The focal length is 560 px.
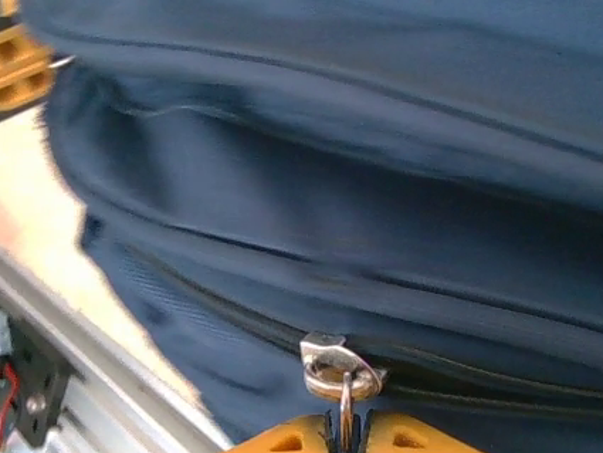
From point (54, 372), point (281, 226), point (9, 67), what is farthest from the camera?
point (54, 372)

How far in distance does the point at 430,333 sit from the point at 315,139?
4.0 cm

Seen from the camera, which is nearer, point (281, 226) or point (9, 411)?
point (281, 226)

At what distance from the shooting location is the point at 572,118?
3.02 inches

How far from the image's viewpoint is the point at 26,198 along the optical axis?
0.472 meters

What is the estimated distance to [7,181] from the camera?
49.5cm

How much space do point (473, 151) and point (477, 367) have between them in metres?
0.034

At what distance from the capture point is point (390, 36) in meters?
0.093

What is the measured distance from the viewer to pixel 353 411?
8.8cm

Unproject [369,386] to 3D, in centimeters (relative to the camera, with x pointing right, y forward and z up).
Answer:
(1.0, 8.1, -2.4)

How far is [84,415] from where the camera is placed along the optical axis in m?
0.391

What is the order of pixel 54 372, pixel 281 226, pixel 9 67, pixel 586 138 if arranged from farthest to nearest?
pixel 54 372 → pixel 9 67 → pixel 281 226 → pixel 586 138

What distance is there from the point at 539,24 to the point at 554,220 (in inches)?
1.18

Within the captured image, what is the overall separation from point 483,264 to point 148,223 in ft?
0.219

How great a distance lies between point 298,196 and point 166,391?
273mm

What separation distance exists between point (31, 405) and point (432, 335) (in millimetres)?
401

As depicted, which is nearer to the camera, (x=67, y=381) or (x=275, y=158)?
(x=275, y=158)

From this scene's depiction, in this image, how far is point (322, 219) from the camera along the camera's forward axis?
0.094 meters

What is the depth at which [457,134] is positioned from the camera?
0.083 metres

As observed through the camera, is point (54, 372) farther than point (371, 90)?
Yes

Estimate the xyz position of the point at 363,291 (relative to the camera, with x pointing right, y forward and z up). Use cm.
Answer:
(1.0, 8.8, -1.0)

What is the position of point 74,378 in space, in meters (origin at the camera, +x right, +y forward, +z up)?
(-0.159, 0.403, -0.107)

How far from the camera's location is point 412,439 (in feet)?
0.261
